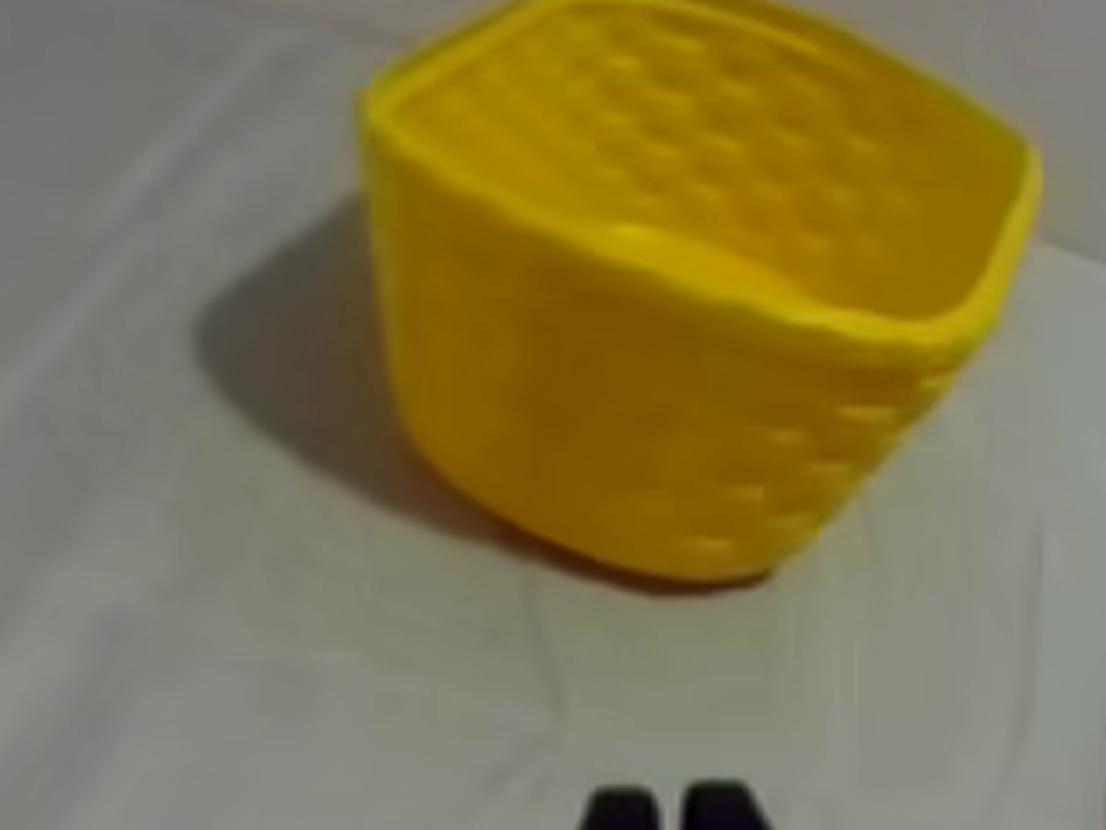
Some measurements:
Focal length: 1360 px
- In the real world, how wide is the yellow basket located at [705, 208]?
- Approximately 176 millimetres
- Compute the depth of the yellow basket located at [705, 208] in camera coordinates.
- Approximately 549 millimetres
